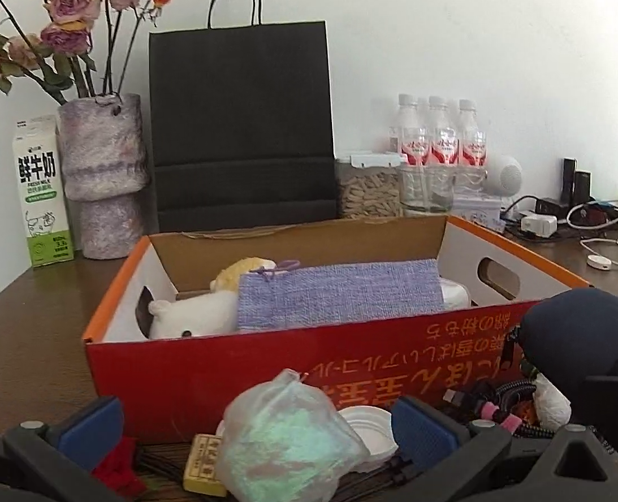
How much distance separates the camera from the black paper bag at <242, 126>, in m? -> 0.571 meters
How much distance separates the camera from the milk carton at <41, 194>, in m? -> 0.546 meters
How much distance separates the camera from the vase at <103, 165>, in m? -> 0.532 meters
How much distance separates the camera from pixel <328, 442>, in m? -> 0.150 meters
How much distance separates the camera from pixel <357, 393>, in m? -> 0.228 meters
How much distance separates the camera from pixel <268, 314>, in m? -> 0.277 meters
